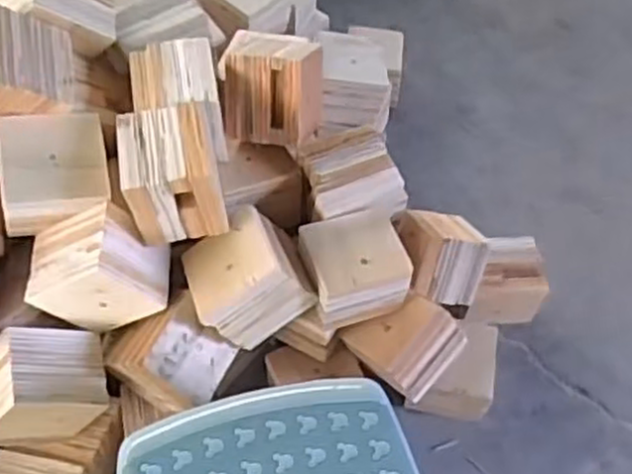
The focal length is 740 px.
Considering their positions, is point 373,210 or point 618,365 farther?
point 618,365

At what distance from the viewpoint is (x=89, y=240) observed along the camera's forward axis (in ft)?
2.277

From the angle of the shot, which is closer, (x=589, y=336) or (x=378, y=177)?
(x=378, y=177)

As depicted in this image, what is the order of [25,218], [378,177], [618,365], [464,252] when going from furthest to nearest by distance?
[618,365]
[464,252]
[378,177]
[25,218]

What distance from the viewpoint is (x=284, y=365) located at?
839mm

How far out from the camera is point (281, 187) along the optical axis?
2.634 ft

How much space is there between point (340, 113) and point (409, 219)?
0.182m

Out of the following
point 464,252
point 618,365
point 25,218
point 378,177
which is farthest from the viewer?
point 618,365

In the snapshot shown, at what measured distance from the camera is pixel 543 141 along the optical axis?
3.750 feet

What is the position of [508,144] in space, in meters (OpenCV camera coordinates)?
(0.297, -0.143, 1.134)

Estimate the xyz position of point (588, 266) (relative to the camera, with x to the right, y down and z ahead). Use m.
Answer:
(0.375, 0.040, 1.003)

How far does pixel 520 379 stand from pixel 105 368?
1.580 feet

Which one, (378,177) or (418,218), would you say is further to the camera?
(418,218)

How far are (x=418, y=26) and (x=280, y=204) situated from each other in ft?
2.067

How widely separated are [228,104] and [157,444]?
373mm

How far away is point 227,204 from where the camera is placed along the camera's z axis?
77.8cm

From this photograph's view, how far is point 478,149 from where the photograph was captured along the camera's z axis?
112.4 cm

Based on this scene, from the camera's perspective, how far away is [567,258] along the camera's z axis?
1.013 metres

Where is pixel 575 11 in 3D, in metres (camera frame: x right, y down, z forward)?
(0.475, -0.413, 1.338)

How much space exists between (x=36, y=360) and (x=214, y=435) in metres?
0.229

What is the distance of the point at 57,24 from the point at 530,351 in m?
0.656

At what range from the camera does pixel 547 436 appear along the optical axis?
0.861 meters

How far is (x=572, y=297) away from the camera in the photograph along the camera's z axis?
0.989 meters
